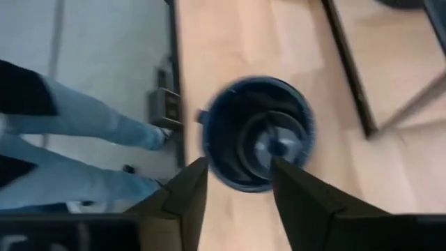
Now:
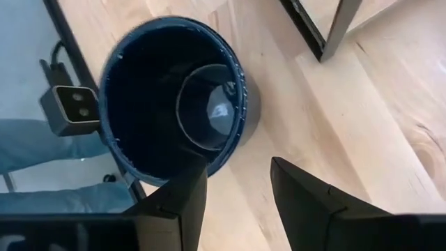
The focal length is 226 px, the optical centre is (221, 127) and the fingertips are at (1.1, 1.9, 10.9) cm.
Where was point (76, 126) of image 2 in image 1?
[165, 121]
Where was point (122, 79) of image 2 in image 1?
[227, 106]
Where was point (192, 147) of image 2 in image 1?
[241, 167]
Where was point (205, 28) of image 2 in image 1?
[296, 92]
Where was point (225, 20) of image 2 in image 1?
[303, 83]
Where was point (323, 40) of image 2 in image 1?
[376, 126]
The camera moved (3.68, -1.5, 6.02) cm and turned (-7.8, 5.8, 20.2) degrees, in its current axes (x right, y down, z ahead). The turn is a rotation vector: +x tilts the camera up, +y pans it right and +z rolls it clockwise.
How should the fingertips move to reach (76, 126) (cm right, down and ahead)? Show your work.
In image 1: (165, 121)
Lens distortion: small
With the camera's turn undone = (165, 121) rotated by (7.8, -5.8, -20.2) degrees = (136, 115)
Disparity in x = 136 - 76 = 60 px
Pixels from centre = 136 - 221 = -85 px
Depth = (focal length · move right - pixels from centre · move ahead) / disparity = (226 · 3.68 - (-85) · 6.02) / 60 = (831.68 - (-511.7)) / 60 = 1343.38 / 60 = 22.4 cm
Right of the camera ≈ -14.6 cm
Down from the camera ≈ -0.1 cm
From the fingertips = (right, down, depth) - fingertips = (-14.6, -0.1, 22.4) - (1.1, 1.9, 10.9) = (-15.7, -2.0, 11.5) cm
Would closing now pinch that exact spot? no
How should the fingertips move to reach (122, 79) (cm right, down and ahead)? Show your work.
In image 1: (227, 106)
Lens distortion: small
With the camera's turn undone = (227, 106) rotated by (7.8, -5.8, -20.2) degrees = (191, 78)
Disparity in x = 191 - 122 = 69 px
Pixels from centre = 191 - 221 = -30 px
Depth = (focal length · move right - pixels from centre · move ahead) / disparity = (226 · 3.68 - (-30) · 6.02) / 69 = (831.68 - (-180.6)) / 69 = 1012.28 / 69 = 14.7 cm
Right of the camera = (x - centre x) · depth / focal length = (122 - 221) · 14.7 / 226 = -6.4 cm
Down from the camera = (y - centre y) · depth / focal length = (79 - 127) · 14.7 / 226 = -3.1 cm
From the fingertips = (right, down, depth) - fingertips = (-6.4, -3.1, 14.7) - (1.1, 1.9, 10.9) = (-7.5, -5.0, 3.8) cm
Would closing now pinch that exact spot? no
